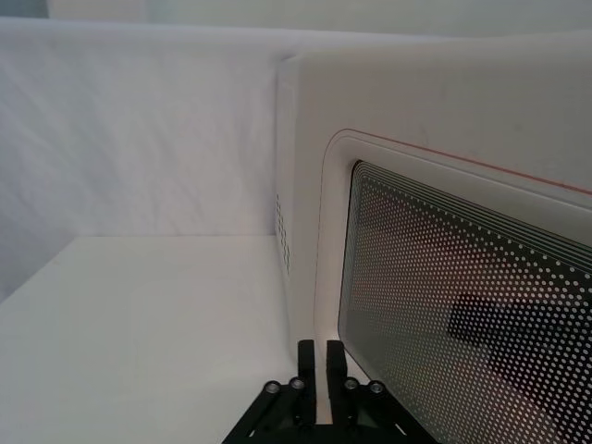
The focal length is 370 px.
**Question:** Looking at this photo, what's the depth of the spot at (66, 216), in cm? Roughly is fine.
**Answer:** 54 cm

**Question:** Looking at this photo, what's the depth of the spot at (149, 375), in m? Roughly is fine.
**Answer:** 0.30 m

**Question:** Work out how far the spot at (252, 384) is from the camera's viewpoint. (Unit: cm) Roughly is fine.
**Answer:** 29 cm

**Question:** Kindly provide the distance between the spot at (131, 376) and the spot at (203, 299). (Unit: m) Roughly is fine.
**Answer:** 0.12 m

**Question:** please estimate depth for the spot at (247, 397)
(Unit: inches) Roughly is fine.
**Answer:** 11 in

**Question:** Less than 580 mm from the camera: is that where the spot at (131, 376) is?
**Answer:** yep

